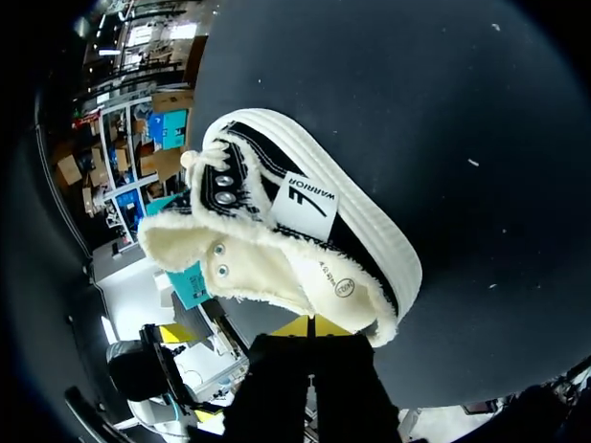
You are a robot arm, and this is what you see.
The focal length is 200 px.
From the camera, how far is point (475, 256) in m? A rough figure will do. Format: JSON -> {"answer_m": 0.08}
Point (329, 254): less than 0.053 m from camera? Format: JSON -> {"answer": false}
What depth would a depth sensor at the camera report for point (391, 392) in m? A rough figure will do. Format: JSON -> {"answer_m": 0.17}
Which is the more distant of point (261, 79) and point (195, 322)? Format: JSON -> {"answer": "point (195, 322)"}
